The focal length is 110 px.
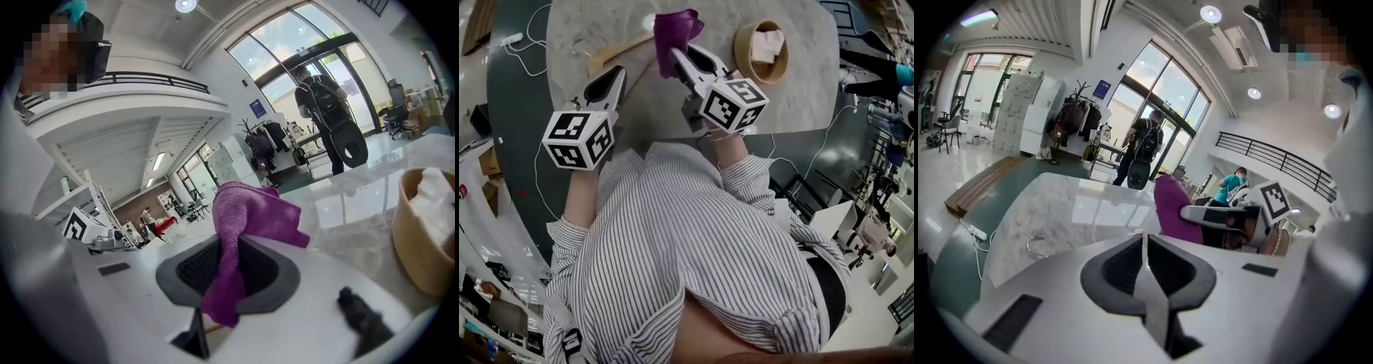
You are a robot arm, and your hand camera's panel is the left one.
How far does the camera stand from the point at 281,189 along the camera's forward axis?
2234mm

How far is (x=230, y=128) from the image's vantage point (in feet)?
10.38

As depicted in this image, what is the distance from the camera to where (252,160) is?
112.07 inches

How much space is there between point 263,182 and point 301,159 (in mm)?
1120

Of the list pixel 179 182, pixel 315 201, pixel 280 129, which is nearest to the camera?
pixel 315 201

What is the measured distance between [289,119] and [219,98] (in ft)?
6.77

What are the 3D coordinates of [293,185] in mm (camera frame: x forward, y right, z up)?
(2063, 1322, -78)

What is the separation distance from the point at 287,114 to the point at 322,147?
56.70 inches

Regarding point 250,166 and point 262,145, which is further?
point 250,166

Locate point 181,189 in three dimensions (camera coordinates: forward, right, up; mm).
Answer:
(5506, -2672, -394)

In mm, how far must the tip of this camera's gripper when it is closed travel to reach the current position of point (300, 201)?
386

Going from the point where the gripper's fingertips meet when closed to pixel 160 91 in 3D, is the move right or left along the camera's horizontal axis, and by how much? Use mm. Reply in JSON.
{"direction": "left", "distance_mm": 1181}

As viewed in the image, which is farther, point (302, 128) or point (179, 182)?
point (179, 182)

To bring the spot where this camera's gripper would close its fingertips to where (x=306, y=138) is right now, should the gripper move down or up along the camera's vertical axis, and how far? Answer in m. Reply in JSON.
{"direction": "up", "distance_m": 0.865}

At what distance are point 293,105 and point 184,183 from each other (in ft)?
19.14

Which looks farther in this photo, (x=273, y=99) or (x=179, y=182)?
(x=179, y=182)

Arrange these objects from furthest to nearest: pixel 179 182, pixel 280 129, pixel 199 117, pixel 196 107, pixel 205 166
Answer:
pixel 179 182 → pixel 205 166 → pixel 199 117 → pixel 280 129 → pixel 196 107

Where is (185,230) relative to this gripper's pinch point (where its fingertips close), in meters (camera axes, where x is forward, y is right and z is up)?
(3.618, -1.684, -1.801)

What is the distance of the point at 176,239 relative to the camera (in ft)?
10.08

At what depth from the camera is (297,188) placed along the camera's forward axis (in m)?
1.89

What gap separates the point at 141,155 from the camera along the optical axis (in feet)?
8.76

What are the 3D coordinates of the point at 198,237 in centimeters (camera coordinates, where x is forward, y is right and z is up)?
(260.6, -83.7, -148.0)

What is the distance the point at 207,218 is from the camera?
3782 millimetres

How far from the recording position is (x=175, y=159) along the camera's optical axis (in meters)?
4.83

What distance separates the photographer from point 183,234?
11.292ft

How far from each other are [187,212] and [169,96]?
18.063 feet

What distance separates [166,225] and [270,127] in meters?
4.12
